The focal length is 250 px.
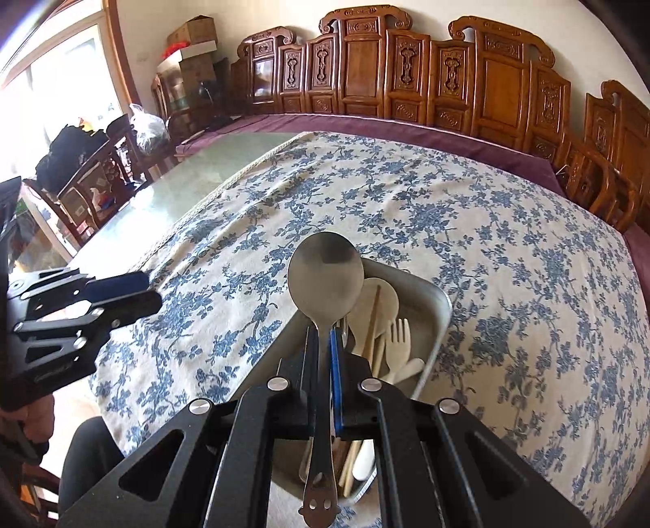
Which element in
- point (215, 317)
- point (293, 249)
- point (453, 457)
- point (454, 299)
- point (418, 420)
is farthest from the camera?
point (293, 249)

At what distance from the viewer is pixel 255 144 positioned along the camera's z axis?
0.67 m

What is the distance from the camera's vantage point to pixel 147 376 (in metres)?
0.24

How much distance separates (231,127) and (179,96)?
1.996 feet

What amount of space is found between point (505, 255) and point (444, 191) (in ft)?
0.56

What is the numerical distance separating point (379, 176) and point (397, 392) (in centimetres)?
44.7

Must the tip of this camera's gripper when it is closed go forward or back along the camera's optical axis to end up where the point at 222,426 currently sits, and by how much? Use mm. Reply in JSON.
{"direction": "back", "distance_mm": 63}

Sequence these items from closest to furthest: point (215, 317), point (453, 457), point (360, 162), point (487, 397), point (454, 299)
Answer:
1. point (453, 457)
2. point (487, 397)
3. point (454, 299)
4. point (215, 317)
5. point (360, 162)

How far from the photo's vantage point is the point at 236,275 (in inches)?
12.80

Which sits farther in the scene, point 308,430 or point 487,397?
point 487,397

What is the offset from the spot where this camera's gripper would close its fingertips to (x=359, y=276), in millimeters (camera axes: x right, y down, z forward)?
(19, -35, 11)

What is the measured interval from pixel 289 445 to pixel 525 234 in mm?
445

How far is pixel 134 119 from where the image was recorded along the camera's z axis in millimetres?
1192

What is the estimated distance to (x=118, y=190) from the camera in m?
0.86

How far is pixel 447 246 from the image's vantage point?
312 millimetres

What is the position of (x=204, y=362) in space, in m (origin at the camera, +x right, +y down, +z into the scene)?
(-0.134, 0.100, 0.246)

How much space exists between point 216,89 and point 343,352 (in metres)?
1.97

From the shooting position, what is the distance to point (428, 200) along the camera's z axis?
1.269 feet

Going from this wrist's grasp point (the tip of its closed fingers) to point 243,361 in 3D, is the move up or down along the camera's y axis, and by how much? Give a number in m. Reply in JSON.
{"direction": "down", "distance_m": 0.057}

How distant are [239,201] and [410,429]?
47.2 centimetres

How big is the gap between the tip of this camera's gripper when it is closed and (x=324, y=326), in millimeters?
9

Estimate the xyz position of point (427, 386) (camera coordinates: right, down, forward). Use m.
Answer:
(0.098, 0.106, 0.207)

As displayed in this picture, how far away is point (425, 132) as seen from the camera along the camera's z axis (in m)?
0.89

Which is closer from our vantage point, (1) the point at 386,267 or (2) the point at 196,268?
(1) the point at 386,267

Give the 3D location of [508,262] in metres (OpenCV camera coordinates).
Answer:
(0.261, -0.016, 0.283)

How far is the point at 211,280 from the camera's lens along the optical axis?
32.7 cm

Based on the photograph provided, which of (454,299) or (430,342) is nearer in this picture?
(430,342)
